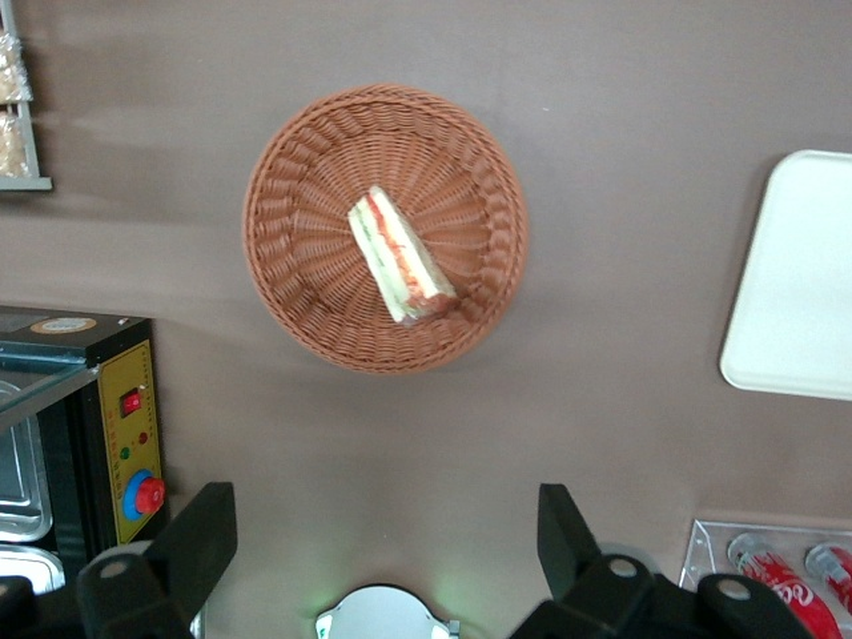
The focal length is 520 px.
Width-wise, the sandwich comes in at 0.057 m.
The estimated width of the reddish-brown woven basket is 0.288 m.
